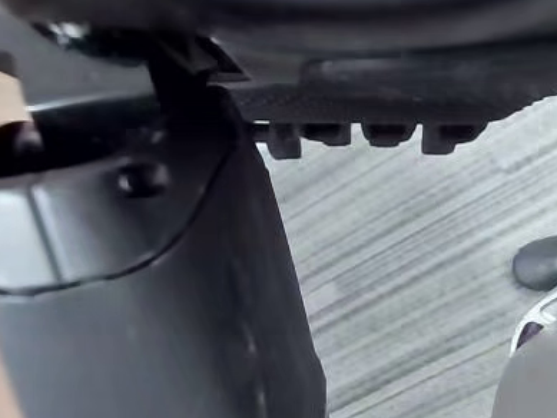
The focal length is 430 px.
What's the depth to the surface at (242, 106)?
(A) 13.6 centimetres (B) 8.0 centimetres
(B) 8.0 centimetres
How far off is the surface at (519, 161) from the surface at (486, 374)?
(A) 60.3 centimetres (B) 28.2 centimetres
(B) 28.2 centimetres
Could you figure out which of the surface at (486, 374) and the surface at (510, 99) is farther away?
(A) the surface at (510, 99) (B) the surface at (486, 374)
(B) the surface at (486, 374)
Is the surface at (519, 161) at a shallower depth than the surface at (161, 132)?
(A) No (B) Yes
(A) No
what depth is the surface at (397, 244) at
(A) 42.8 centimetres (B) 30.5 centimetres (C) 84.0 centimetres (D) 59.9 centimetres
(D) 59.9 centimetres
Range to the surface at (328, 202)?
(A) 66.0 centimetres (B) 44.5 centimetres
(A) 66.0 centimetres
